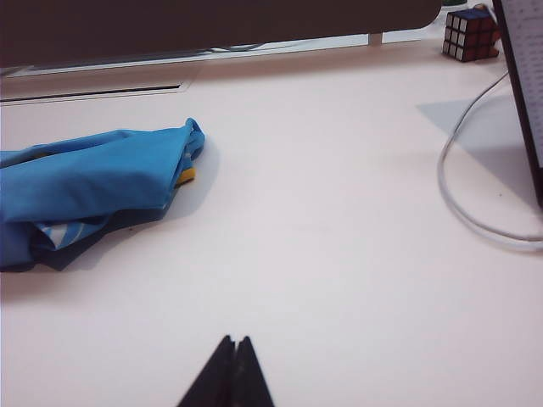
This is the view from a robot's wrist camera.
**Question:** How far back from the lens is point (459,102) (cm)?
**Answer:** I'd estimate 47.0 cm.

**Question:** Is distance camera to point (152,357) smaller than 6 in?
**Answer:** no

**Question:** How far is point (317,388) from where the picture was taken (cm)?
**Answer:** I'd estimate 20.8 cm.

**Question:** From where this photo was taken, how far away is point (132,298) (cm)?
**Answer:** 27.1 cm, roughly.

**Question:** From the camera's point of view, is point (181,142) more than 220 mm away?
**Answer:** yes

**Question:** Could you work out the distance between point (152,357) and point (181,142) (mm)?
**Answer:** The distance is about 197 mm.

